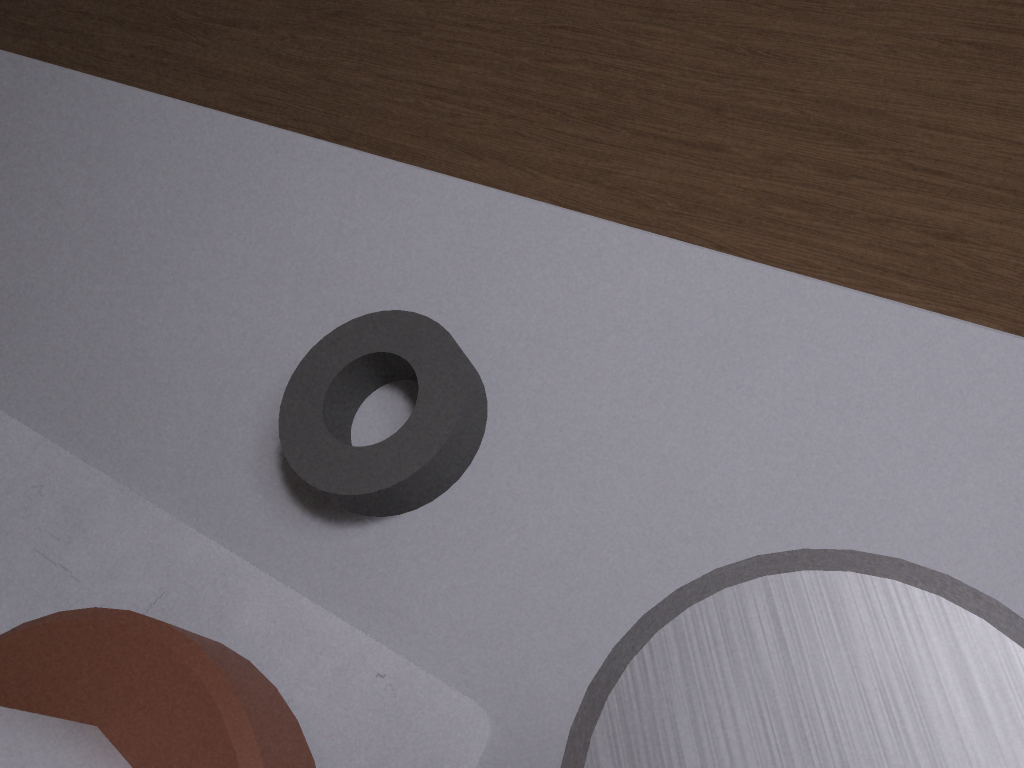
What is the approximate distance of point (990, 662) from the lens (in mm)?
101

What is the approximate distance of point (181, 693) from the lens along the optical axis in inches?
8.99

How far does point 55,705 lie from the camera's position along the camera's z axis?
238 mm

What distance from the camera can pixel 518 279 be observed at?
302 millimetres

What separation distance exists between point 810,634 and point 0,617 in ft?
0.946

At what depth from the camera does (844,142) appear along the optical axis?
1.042m

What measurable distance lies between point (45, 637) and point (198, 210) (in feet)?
0.608

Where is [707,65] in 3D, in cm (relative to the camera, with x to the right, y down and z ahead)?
(25.1, -40.9, 116.2)

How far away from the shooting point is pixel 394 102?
4.328ft

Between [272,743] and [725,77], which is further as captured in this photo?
[725,77]

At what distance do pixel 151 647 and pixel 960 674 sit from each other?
0.202 m

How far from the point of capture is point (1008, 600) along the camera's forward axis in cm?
21.3

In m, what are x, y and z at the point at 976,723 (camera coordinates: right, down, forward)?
(0.051, 0.037, 0.099)

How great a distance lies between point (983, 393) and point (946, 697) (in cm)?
15.9

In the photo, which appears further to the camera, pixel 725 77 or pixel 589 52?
pixel 589 52

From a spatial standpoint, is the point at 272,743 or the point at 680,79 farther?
the point at 680,79

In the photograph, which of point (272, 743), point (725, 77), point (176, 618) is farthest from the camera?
point (725, 77)

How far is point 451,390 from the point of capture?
266mm

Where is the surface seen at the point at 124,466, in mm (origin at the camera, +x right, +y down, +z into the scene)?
(-137, 29, 318)

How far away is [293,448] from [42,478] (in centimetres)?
11.6

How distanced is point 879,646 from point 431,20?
4.633 ft

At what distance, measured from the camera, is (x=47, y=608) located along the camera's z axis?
0.298 meters

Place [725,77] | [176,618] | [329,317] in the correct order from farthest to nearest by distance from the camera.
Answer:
[725,77], [329,317], [176,618]
